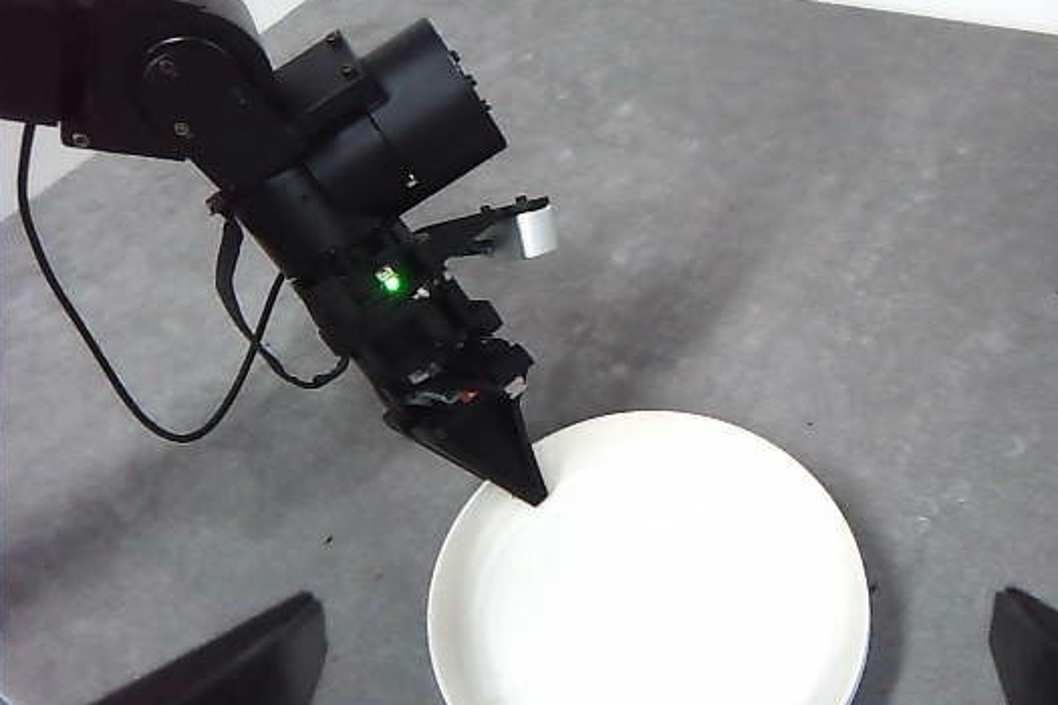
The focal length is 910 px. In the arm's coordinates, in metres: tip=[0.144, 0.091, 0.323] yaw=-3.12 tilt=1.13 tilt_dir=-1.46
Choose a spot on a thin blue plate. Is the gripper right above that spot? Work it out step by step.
Thin blue plate: at (651, 617)
Spot straight below the gripper: below the image
Offset right in the image ≈ -0.054 m
Offset up in the image ≈ 0.167 m
Image right, in the arm's axes = (cos(yaw), sin(yaw)) = (cos(-3.12), sin(-3.12)) = (-1.000, -0.022)
Image up, in the arm's axes = (-sin(yaw), cos(yaw)) = (0.022, -1.000)
Move = offset right · image right + offset up · image up = -0.054 · (-1.000, -0.022) + 0.167 · (0.022, -1.000) = (0.058, -0.166) m
New position = tip + move = (0.144, 0.091) + (0.058, -0.166) = (0.202, -0.075) m
Distance to move = √(0.058² + (-0.166)²) = 0.176 m
Lined up (within 0.02 m)? 0.176 ≥ 0.02, so no
